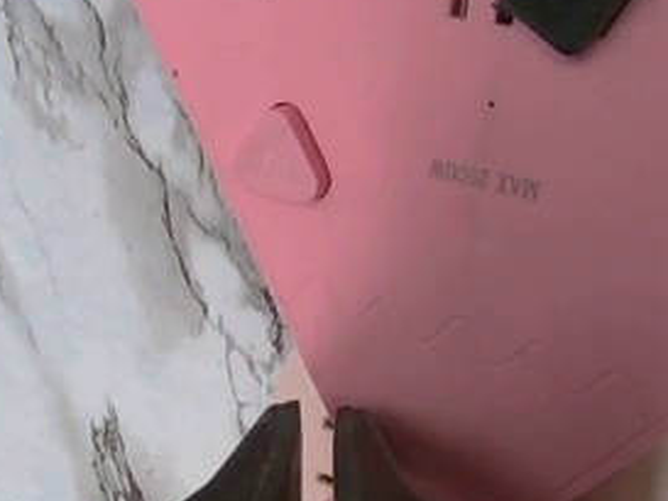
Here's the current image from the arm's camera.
Operator: Say the depth of the surface at column 179, row 218.
[1] 0.24 m
[2] 0.14 m
Robot: 1
Operator: How far away from the viewer does the surface at column 488, row 384 sit?
[1] 0.08 m
[2] 0.14 m
[3] 0.23 m
Robot: 2
Operator: Report the depth value at the surface at column 324, row 167.
[1] 0.09 m
[2] 0.14 m
Robot: 2
Operator: Please compare the surface at column 390, row 309 and the surface at column 661, row 37 and say which is nearer to the camera.
[1] the surface at column 661, row 37
[2] the surface at column 390, row 309
Robot: 1
Operator: How far does the surface at column 510, row 125 lie from the point of view of this shot?
[1] 0.27 m
[2] 0.57 m
[3] 0.13 m
[4] 0.06 m
Robot: 3
